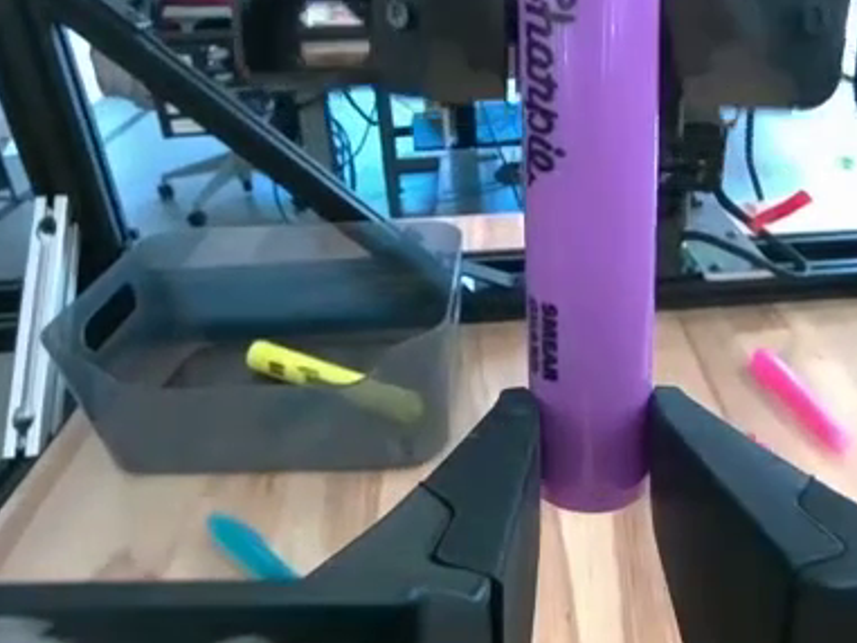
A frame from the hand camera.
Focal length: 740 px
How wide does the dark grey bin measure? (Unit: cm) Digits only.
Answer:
19.2
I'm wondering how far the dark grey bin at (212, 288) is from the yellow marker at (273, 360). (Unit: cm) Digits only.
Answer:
7.2
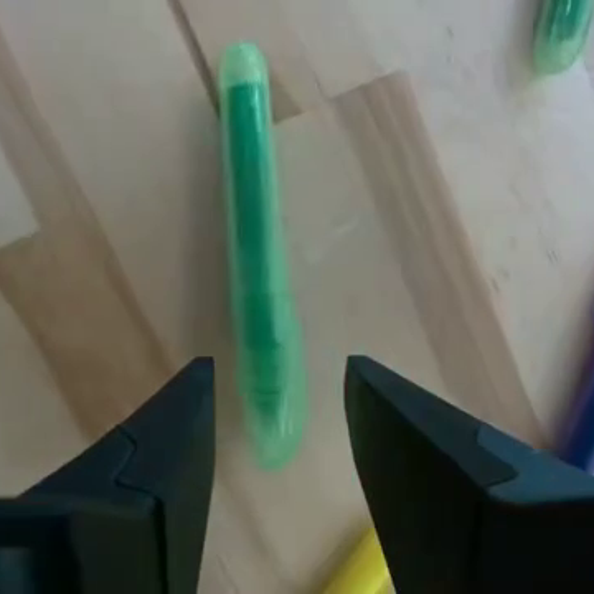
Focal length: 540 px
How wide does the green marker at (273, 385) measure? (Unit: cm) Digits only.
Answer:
1.3
